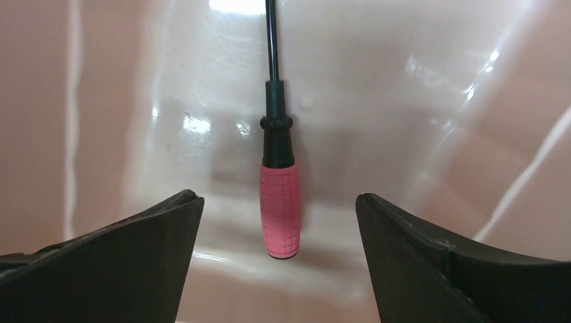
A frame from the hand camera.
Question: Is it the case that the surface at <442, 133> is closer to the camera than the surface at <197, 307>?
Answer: Yes.

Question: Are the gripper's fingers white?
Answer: No, the gripper's fingers are black.

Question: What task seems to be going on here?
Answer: The gripper seems to be either reaching to pick up the screwdriver-like tool or having just put it down.

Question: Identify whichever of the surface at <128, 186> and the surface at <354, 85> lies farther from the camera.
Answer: The surface at <128, 186>.

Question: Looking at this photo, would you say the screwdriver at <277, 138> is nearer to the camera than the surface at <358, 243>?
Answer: Yes.

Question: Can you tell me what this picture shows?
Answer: A tool that looks like a screwdriver, with a pinkish-red and black handle and a thin dark shaft, lies on a shiny pale surface between two black gripper fingers.

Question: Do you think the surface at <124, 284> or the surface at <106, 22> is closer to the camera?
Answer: The surface at <124, 284>.

